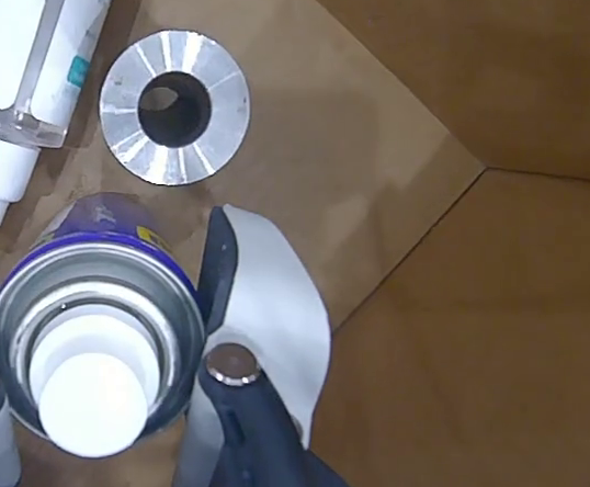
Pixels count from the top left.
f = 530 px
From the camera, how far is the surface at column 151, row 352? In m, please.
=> about 0.088 m
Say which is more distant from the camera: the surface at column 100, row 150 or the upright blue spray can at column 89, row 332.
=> the surface at column 100, row 150
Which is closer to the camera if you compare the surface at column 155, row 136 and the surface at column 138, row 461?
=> the surface at column 155, row 136
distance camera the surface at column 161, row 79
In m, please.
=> about 0.166 m
